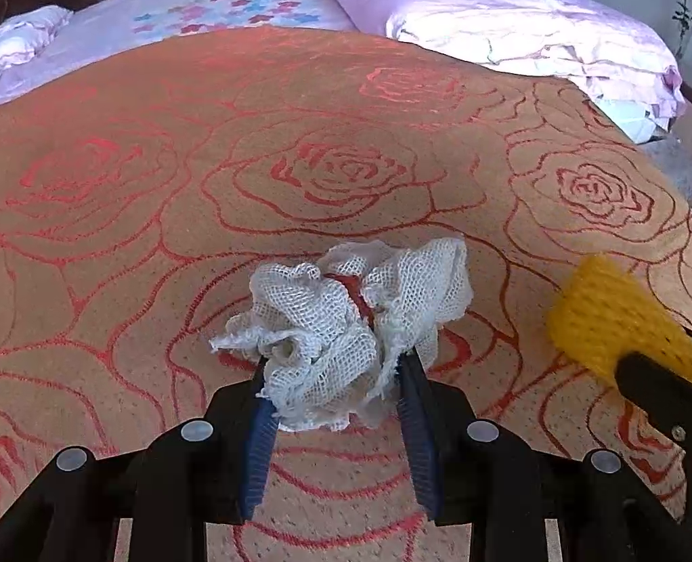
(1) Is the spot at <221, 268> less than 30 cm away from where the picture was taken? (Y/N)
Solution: Y.
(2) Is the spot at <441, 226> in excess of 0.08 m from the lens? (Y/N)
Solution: Y.
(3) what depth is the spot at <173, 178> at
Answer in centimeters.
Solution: 18.8
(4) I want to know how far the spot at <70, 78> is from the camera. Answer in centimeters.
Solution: 28.0
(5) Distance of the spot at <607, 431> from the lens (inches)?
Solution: 5.0
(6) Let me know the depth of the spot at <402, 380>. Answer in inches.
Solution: 4.2
